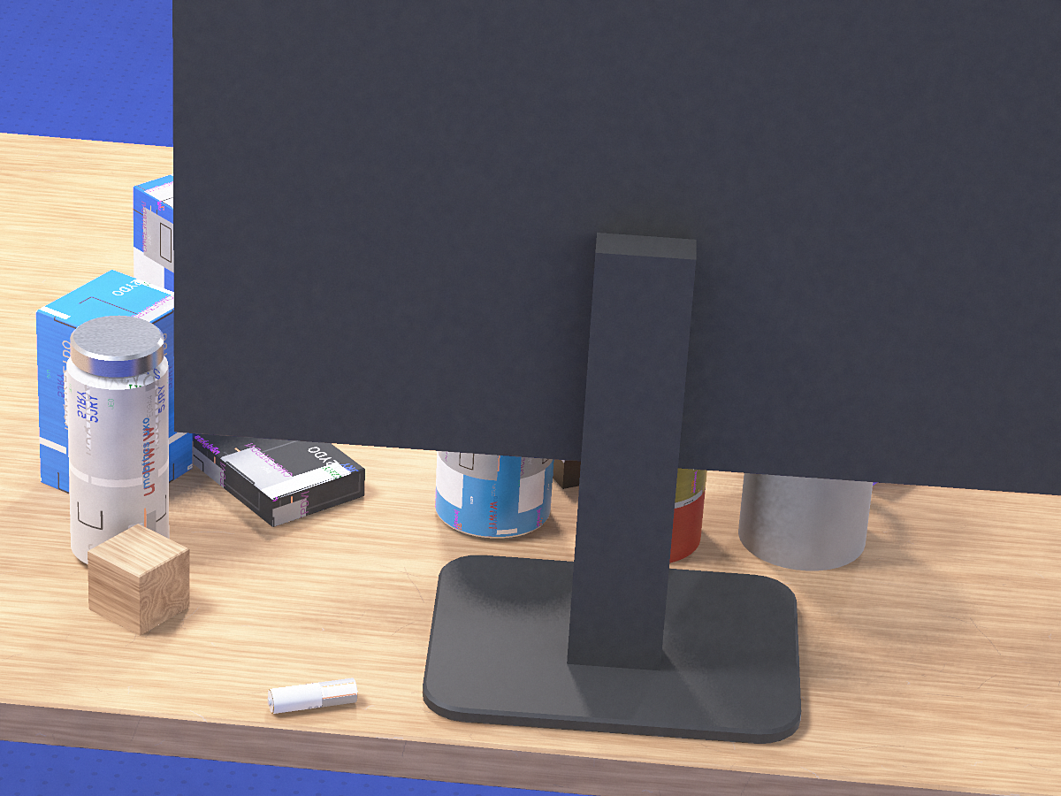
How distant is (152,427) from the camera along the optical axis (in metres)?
1.859

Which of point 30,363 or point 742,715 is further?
point 30,363

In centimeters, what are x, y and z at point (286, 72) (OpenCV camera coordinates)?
(-13.2, -17.6, 168.0)

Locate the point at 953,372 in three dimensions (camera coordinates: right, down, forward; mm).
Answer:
(238, -14, 1748)

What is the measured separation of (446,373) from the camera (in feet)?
5.790

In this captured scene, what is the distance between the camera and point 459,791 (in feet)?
9.237

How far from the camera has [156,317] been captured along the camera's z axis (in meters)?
1.931

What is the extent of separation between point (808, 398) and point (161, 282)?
0.479 metres

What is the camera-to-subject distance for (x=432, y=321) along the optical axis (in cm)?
174.9

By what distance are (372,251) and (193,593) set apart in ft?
0.921

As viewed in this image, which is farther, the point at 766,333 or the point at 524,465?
the point at 524,465

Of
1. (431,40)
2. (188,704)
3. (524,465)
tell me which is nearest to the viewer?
(431,40)

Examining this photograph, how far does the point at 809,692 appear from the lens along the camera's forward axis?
1.830 metres

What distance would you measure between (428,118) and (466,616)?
1.093ft

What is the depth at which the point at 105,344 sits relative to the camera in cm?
184.0

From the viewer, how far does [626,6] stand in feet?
5.418

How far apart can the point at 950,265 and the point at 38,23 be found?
280.0 cm
